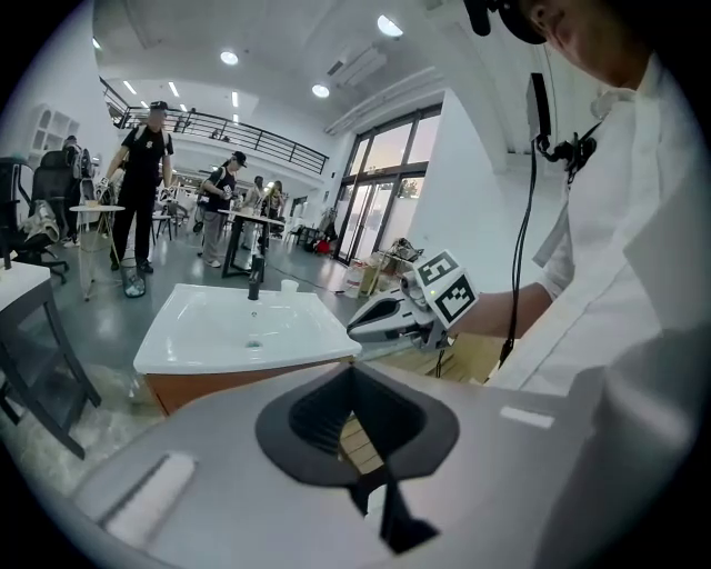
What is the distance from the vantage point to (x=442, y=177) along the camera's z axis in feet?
7.593

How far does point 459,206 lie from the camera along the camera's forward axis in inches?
83.89

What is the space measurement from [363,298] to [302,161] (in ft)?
16.318

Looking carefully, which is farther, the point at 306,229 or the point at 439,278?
the point at 306,229

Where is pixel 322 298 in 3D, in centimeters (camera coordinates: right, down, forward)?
(-38.7, 21.5, 210.7)

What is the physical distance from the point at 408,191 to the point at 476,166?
1.542 meters

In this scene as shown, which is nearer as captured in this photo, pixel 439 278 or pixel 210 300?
pixel 439 278

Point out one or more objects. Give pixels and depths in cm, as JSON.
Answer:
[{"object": "sink", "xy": [211, 331], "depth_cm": 36.8}]

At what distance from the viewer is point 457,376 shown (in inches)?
62.92

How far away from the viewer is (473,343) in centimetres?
177.4

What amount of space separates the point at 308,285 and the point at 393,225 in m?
2.305

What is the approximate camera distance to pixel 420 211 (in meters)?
2.635

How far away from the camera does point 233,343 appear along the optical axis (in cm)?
36.8

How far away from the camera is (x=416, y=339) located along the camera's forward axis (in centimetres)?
24.7

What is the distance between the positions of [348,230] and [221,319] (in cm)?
463.8

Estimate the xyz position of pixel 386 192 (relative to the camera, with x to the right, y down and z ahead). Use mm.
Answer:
(798, -2153, 3739)

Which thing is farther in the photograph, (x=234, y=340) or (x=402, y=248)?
(x=402, y=248)

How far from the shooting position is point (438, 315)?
0.193 meters
